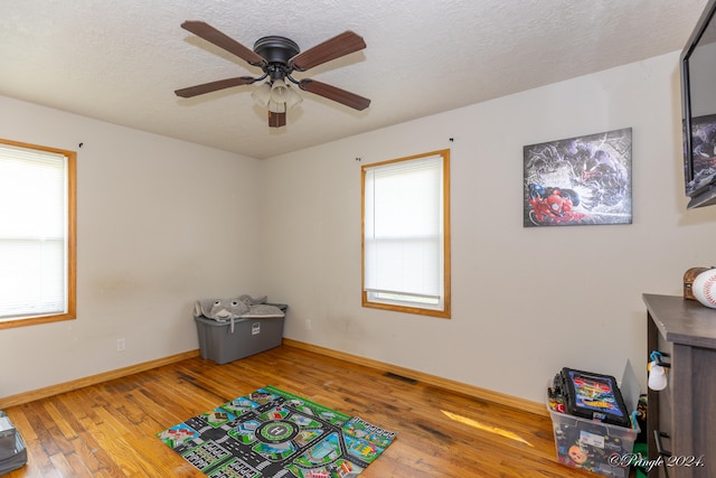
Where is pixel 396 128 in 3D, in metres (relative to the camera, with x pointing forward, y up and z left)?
(3.37, 1.12, -0.39)

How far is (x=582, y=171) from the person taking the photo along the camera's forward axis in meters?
2.36

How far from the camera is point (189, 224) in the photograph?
391cm

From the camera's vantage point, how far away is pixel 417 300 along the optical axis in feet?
10.7

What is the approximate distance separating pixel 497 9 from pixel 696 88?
95 centimetres

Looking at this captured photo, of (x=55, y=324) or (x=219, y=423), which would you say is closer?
(x=219, y=423)

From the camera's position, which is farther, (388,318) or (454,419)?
(388,318)

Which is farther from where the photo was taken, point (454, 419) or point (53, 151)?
point (53, 151)

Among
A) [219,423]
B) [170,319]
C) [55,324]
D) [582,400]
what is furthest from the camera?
[170,319]

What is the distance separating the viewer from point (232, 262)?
4332 mm

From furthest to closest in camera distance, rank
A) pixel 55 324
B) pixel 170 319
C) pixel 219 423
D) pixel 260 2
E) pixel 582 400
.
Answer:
pixel 170 319, pixel 55 324, pixel 219 423, pixel 582 400, pixel 260 2

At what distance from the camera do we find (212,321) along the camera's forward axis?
3660 millimetres

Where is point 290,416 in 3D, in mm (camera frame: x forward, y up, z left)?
(2514, -1338, 509)

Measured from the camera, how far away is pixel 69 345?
3.02m

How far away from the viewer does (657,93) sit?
2.15 meters

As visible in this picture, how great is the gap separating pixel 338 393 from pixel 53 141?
3.36m

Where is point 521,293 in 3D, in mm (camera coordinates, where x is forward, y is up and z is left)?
(2637, -432, -1293)

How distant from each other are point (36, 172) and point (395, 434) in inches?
145

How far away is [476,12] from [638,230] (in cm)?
173

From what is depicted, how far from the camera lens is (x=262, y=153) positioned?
4.39 metres

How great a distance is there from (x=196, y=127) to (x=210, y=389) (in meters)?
2.54

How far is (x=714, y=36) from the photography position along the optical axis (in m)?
1.26

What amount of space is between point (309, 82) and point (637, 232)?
2304 mm
